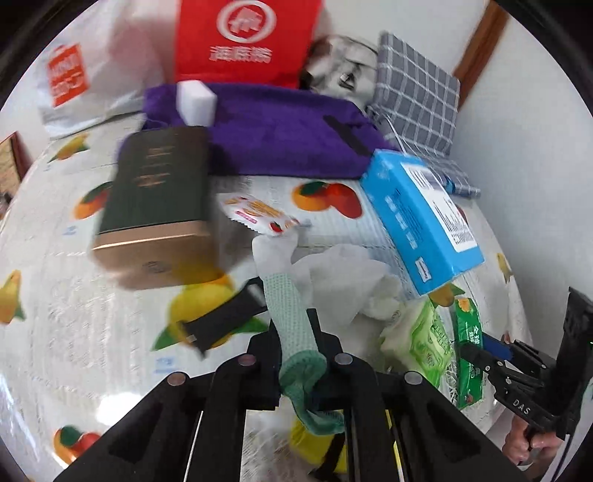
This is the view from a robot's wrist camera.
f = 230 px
The 3D distance between point (165, 215) and point (212, 295) comes to 0.072m.
In this image, the depth of point (416, 127) is roughly 0.357m.
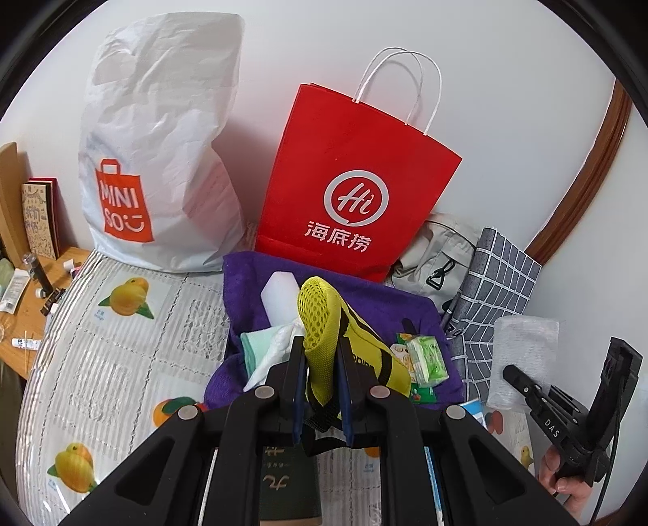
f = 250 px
The 3D distance between point (402, 202) and point (221, 122) comes to 0.245m.
In this image, the depth of point (350, 83) is roughly 0.287m.
